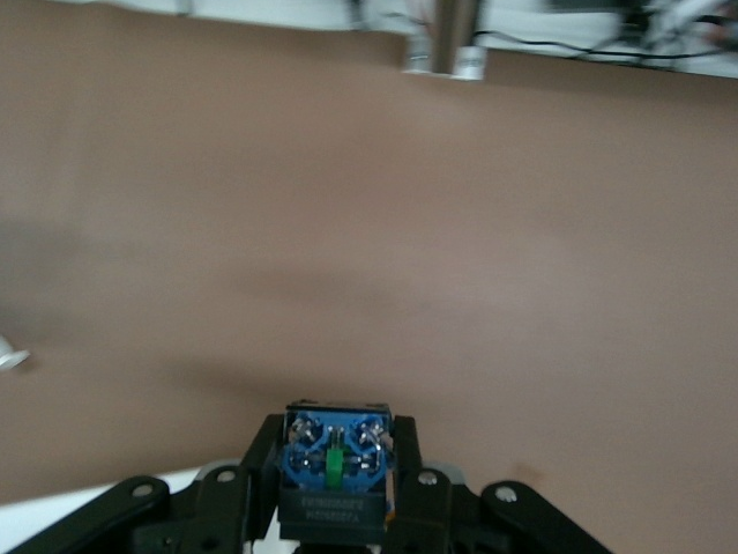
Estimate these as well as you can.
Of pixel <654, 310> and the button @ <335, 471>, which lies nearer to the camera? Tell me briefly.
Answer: Looking at pixel <654, 310> and the button @ <335, 471>, what sits nearer the lens is the button @ <335, 471>.
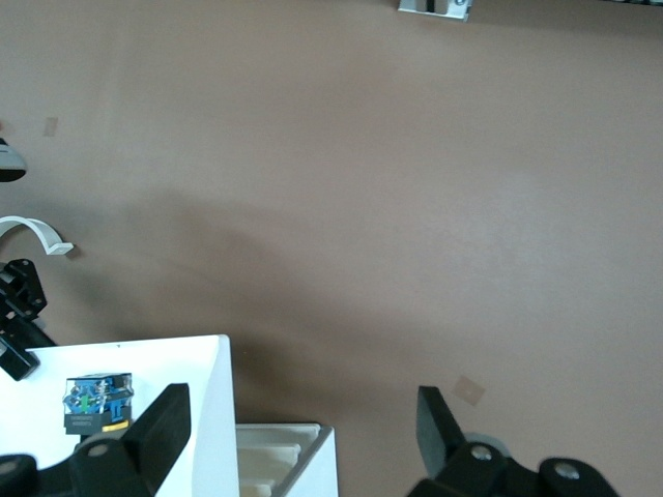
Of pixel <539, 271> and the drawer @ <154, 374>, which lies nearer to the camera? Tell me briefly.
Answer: Looking at pixel <539, 271> and the drawer @ <154, 374>, what sits nearer the lens is the drawer @ <154, 374>.
